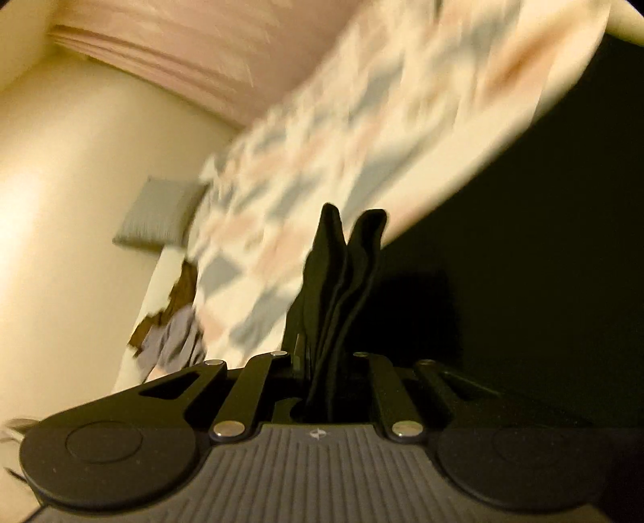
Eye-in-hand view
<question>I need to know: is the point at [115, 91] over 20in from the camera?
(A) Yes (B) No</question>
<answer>A</answer>
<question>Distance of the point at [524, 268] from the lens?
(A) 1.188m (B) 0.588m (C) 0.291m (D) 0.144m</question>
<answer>D</answer>
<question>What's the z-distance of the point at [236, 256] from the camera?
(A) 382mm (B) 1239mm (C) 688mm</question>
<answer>C</answer>
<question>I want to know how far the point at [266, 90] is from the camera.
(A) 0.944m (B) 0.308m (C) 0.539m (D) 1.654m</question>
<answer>D</answer>
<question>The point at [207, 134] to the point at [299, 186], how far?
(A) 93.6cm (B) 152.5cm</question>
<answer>B</answer>
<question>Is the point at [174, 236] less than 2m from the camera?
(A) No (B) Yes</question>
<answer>B</answer>
